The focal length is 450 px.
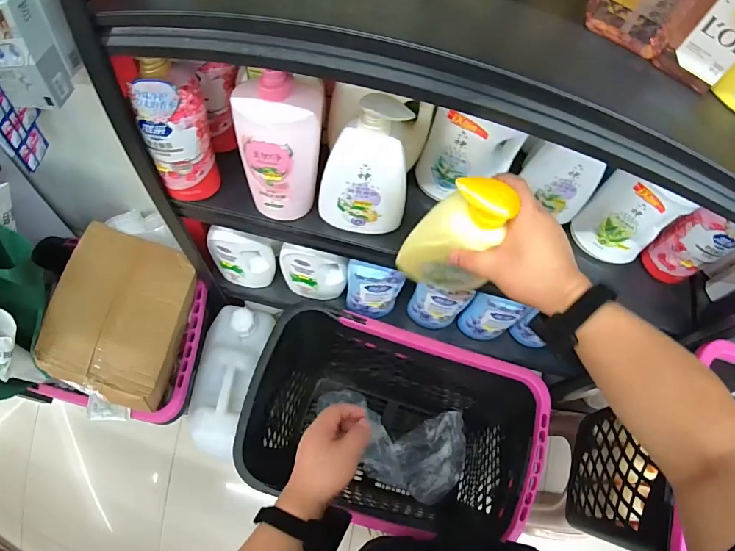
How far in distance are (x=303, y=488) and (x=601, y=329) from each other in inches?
12.66

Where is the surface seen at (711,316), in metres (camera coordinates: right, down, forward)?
(0.592, 0.061, 0.619)

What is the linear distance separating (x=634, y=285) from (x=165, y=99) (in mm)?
730

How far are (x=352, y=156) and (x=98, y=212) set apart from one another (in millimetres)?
757

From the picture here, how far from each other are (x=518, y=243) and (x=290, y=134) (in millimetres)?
263

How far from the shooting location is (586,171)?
52.7 cm

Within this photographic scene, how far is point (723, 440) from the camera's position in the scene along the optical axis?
24.6 centimetres

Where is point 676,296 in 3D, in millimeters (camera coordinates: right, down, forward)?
(514, 26, 632)

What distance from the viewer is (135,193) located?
0.88 m

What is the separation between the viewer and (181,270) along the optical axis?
83.4 centimetres

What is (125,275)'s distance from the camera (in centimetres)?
79.0

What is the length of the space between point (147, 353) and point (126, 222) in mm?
332

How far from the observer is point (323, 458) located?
438mm

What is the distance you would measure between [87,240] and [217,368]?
39.5 cm

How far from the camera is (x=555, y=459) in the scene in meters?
1.34

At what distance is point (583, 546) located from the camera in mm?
1596

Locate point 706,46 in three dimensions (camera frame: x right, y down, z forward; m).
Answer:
(0.290, -0.223, 0.286)

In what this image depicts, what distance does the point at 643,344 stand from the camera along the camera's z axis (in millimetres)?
312
